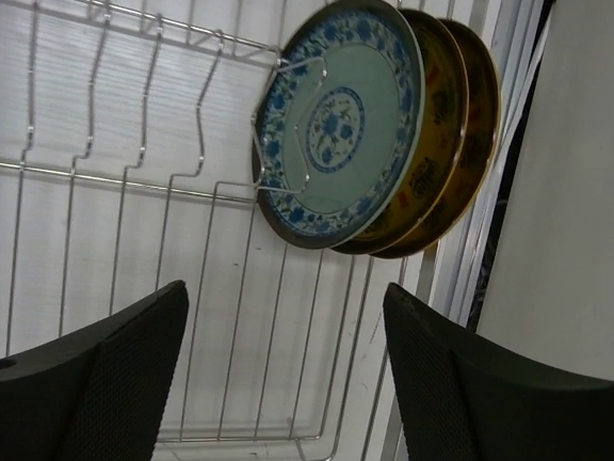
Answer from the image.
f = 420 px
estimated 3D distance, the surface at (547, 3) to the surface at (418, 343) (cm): 48
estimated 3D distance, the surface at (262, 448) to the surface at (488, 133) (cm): 32
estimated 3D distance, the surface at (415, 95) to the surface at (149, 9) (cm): 20
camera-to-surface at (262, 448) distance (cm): 36
